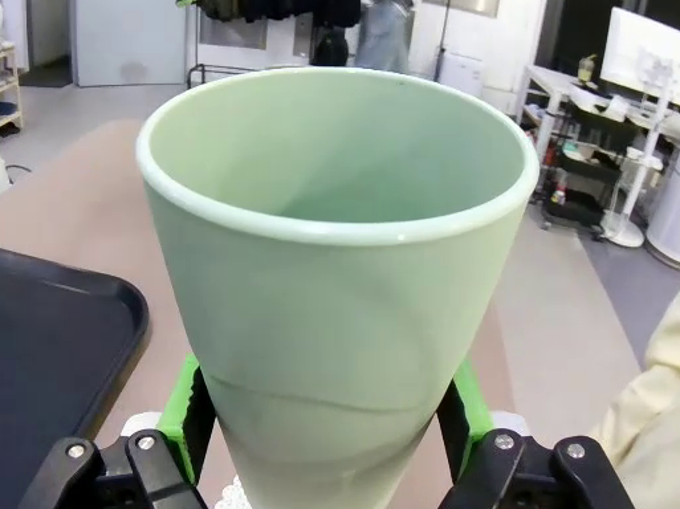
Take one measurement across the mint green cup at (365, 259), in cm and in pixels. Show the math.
Real size ~ 10.5 cm
Opposite edges: (309, 69), (419, 439)
Size in pixels = sqrt((419 - 309)**2 + (439 - 69)**2) = 386 px
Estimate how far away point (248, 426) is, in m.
0.109
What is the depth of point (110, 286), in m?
0.390
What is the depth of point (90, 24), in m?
3.638
